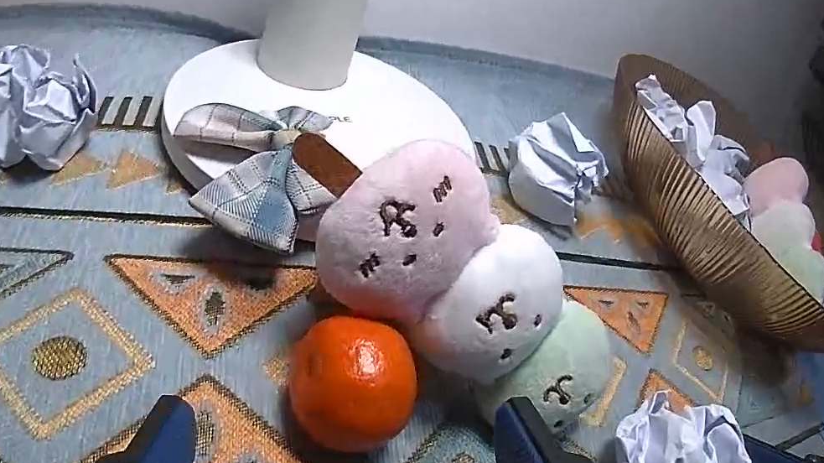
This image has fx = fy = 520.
The breadth of the plush at <399, 236> is about 5 cm.
The depth at the tangerine is 13 cm.
Width-wise, the tangerine comes in at 4 cm.
The tangerine at <353, 369> and the bowl at <725, 259> are 20 cm apart.
